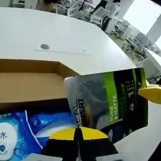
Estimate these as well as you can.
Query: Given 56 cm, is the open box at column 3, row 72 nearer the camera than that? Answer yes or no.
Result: Yes
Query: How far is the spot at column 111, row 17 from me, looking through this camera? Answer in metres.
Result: The spot at column 111, row 17 sits about 3.038 m away.
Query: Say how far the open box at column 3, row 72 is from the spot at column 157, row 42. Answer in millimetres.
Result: Straight line: 5231 mm.
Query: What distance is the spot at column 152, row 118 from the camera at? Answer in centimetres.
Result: Looks like 45.2 cm.
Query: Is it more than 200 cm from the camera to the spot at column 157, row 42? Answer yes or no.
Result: Yes
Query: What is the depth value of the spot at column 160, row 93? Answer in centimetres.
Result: About 14.2 cm.
